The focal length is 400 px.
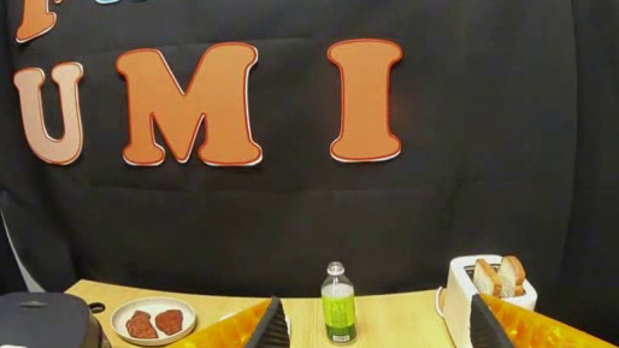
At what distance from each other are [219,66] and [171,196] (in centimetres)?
38.4

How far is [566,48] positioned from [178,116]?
0.987 metres

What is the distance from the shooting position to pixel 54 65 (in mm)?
869

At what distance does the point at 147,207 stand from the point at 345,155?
539 millimetres

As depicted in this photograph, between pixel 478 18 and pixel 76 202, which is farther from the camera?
pixel 76 202

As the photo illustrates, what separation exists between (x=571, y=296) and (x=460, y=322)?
0.499m

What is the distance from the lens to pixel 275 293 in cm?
99.0

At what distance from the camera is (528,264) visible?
90.6cm

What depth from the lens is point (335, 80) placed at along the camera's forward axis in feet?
2.774

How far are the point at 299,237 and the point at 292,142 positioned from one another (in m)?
0.262

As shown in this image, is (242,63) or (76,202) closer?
(242,63)

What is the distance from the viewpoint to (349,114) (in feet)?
2.794

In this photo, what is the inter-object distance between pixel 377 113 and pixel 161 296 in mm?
735

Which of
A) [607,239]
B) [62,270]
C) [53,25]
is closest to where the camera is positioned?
[607,239]

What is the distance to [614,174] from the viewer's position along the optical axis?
70.4 cm

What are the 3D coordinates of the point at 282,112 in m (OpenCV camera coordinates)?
(-0.063, -0.156, 0.865)

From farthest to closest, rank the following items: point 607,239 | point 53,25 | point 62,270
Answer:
point 62,270
point 53,25
point 607,239

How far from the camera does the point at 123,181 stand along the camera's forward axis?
93.9 cm

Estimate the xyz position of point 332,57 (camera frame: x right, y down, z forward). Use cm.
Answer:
(4.8, -29.3, 82.2)

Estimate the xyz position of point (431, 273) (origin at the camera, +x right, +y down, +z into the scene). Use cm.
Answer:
(30.2, 29.8, 92.9)

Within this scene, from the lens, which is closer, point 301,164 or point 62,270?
point 301,164

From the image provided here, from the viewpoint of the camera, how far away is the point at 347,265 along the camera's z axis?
941 mm

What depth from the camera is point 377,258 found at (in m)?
0.930
